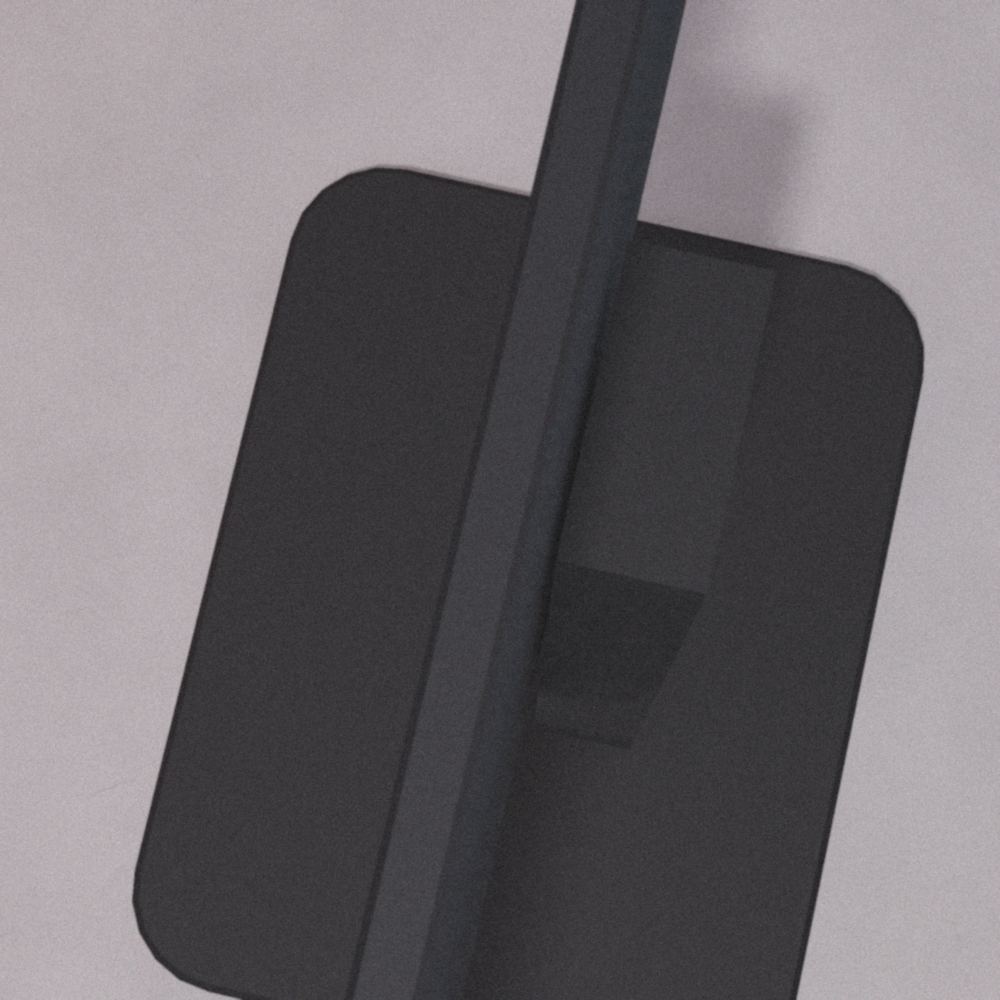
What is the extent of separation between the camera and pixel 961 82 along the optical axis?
0.768 metres

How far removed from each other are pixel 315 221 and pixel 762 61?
12.9 centimetres

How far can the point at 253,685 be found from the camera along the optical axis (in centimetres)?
72.8

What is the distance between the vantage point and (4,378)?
2.470ft

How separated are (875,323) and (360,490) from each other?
0.141 m

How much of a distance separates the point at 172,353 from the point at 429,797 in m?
0.464

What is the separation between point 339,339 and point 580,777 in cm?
13.0

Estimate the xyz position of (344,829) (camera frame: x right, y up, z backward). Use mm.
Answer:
(-39, -83, -722)

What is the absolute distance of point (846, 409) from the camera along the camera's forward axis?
74.2cm

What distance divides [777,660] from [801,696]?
0.036 ft

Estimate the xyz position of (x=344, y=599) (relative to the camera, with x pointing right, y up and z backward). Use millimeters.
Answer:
(-40, -26, -732)

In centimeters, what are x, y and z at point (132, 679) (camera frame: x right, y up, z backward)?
(-9.5, -4.6, -73.9)

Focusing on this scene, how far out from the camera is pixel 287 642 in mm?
730

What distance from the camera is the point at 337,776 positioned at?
724 mm

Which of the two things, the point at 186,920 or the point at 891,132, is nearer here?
the point at 186,920

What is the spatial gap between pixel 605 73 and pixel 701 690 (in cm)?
42.4

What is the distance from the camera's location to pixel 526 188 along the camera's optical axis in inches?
30.02

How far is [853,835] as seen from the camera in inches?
28.81

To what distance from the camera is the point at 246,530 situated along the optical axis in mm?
736
